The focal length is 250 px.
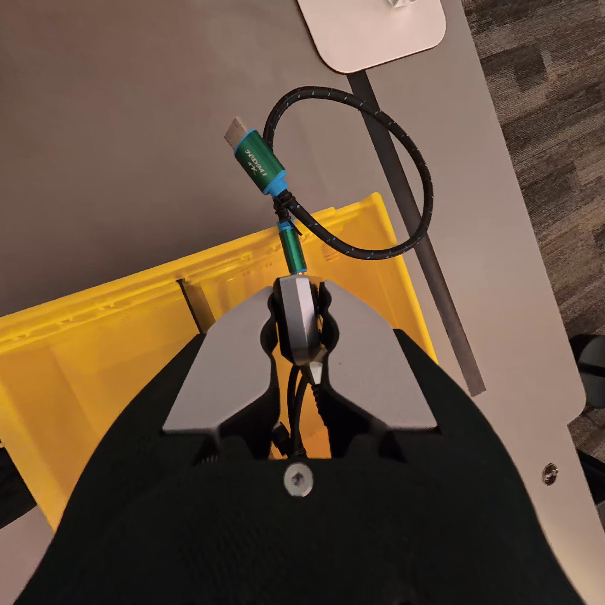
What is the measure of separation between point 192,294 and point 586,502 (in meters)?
0.696

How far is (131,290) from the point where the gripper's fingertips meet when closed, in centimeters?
10.0

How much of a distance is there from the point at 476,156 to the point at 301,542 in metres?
0.410

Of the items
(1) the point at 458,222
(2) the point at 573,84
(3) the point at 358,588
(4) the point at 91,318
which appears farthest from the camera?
(2) the point at 573,84

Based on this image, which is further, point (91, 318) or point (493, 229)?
point (493, 229)

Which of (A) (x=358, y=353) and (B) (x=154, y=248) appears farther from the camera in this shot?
(B) (x=154, y=248)

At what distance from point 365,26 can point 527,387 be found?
481 mm

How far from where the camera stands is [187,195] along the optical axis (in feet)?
0.781

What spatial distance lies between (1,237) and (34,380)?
122mm

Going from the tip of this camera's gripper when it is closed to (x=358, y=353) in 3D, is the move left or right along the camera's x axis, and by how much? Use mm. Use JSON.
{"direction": "right", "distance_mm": 20}

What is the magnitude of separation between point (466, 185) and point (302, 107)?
0.706 feet

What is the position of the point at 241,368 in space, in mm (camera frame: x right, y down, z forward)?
(-19, 21, 80)

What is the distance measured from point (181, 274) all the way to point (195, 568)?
146mm

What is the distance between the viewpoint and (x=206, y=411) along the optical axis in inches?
2.65

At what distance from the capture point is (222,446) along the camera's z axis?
0.059 m

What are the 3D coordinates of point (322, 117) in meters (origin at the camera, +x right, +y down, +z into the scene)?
(0.021, -0.194, 0.266)

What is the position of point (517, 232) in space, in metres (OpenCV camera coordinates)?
(0.283, -0.092, 0.334)

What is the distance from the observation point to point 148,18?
0.740ft

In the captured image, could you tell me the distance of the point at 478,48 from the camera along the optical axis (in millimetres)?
1167

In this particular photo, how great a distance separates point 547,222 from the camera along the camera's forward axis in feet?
4.221

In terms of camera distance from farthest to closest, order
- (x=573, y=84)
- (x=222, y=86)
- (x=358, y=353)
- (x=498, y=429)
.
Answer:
(x=573, y=84), (x=498, y=429), (x=222, y=86), (x=358, y=353)

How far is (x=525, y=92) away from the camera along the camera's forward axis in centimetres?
123.6

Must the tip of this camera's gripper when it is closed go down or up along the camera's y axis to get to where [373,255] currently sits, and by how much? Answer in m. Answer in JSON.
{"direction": "up", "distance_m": 0.021}

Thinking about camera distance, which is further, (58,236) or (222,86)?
(222,86)

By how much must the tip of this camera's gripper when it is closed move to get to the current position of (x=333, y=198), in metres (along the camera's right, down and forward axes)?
(0.034, -0.104, 0.127)

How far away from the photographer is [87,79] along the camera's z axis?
0.709 ft

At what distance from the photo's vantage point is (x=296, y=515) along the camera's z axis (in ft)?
0.149
